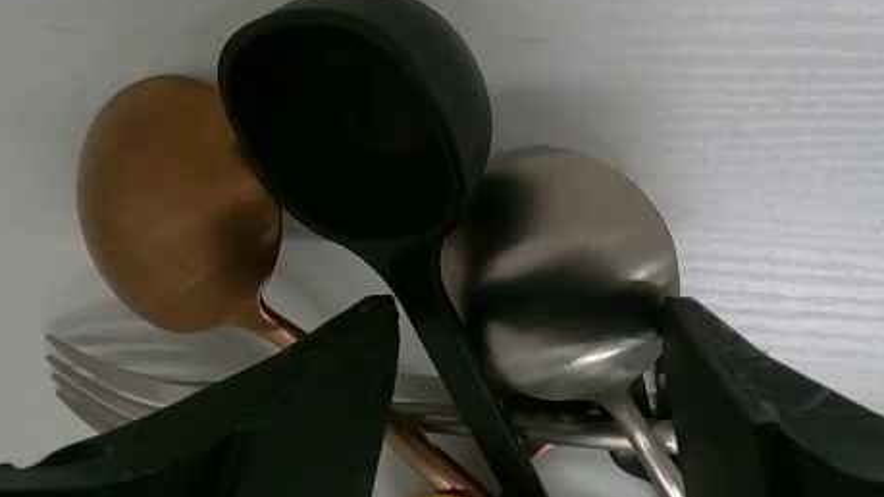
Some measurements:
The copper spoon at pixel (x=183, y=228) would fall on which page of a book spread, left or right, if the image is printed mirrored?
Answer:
right
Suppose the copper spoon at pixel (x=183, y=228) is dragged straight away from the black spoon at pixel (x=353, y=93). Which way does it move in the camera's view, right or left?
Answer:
left
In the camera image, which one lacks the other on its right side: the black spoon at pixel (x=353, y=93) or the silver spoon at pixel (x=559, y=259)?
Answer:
the silver spoon
